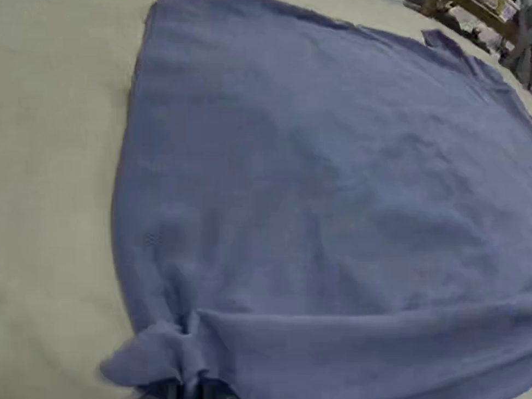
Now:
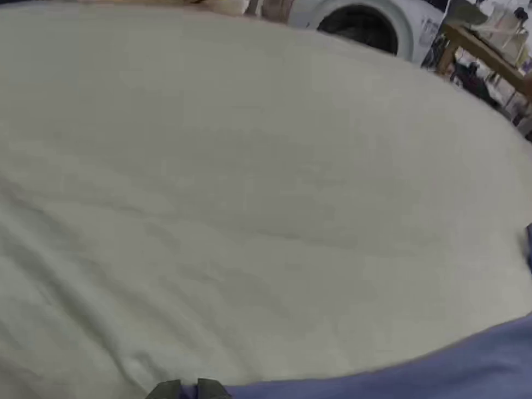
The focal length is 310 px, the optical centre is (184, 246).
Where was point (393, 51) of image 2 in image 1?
out of view
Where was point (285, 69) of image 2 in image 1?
out of view
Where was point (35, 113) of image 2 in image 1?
out of view
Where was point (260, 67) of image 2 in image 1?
out of view
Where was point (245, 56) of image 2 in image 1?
out of view
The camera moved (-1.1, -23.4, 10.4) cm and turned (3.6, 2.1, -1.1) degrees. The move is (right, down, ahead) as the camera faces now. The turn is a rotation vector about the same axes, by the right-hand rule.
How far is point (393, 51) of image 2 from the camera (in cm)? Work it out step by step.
Match in image 1: out of view, so can't triangulate
Depth by eye: about 84.9 cm
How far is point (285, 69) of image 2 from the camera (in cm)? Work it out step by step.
Match in image 1: out of view, so can't triangulate
Depth by eye: about 38.1 cm
